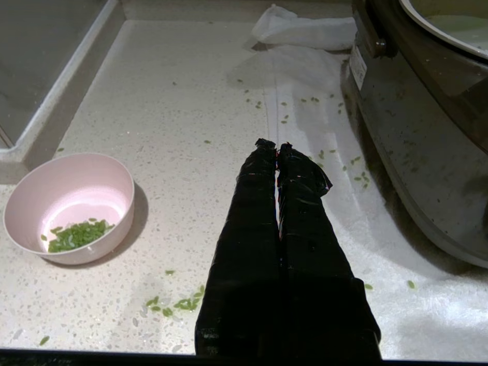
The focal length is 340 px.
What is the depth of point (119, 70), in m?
0.529
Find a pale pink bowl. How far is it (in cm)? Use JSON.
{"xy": [77, 189], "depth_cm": 36.9}
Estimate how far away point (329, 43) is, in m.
0.554
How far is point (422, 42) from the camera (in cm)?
28.0
